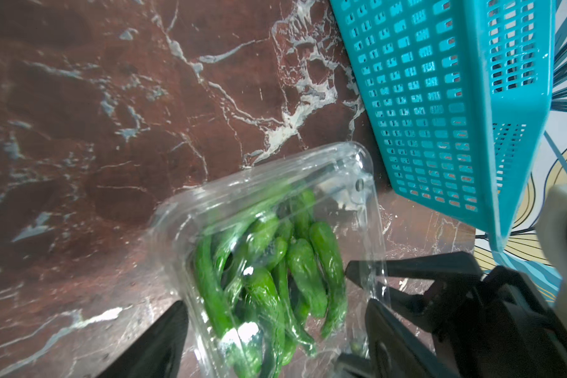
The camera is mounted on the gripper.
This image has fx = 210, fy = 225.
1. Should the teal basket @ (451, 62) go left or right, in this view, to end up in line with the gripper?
left
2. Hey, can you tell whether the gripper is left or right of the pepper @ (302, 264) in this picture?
left
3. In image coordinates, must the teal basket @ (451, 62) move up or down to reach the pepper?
down
